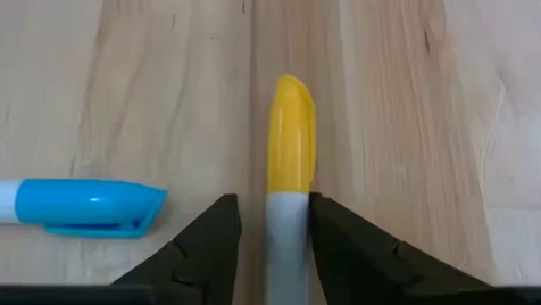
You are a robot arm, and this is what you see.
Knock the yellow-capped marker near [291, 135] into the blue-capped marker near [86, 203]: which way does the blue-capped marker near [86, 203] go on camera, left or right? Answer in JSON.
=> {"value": "left"}
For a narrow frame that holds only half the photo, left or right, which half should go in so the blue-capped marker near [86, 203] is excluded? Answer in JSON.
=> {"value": "right"}
